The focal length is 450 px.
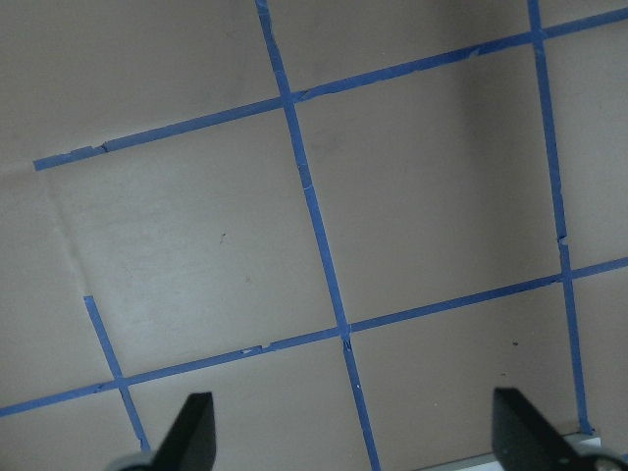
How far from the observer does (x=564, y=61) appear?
1.380 ft

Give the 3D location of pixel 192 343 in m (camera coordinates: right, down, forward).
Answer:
(-0.133, 0.117, 0.476)

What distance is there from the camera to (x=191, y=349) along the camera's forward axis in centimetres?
47.7

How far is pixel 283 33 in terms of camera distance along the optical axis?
1.342 feet

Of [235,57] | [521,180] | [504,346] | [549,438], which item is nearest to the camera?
[549,438]

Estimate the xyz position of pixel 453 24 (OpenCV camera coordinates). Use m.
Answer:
(0.121, -0.189, 0.411)

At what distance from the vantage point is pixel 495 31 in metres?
0.413

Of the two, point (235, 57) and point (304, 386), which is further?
point (304, 386)

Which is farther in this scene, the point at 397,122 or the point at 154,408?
the point at 154,408

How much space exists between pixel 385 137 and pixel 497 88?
11.3 cm

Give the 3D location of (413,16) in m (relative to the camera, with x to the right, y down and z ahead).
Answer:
(0.085, -0.195, 0.408)

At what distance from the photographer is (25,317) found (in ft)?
1.524

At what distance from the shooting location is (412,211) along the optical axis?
1.475 feet

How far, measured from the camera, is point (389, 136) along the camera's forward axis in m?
0.433

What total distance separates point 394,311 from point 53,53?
40.7 cm

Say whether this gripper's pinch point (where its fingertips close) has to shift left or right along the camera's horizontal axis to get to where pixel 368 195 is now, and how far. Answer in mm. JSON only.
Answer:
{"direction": "right", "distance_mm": 37}

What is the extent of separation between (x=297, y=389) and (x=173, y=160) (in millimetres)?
271

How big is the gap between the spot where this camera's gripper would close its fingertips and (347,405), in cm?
36.3

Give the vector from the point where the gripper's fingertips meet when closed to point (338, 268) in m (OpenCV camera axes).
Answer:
(0.008, -0.024, 0.302)

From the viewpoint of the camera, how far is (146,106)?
1.380 ft

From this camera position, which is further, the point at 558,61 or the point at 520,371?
the point at 520,371

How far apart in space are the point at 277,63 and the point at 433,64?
144 millimetres

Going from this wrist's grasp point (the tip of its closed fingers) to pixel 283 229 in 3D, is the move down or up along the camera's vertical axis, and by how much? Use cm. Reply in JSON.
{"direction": "up", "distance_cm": 6.3}

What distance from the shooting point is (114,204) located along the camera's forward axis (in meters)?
0.440

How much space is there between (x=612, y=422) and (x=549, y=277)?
0.648 feet

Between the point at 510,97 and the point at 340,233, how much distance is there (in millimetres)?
205

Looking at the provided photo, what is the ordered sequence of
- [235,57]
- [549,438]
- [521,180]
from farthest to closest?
[521,180]
[235,57]
[549,438]
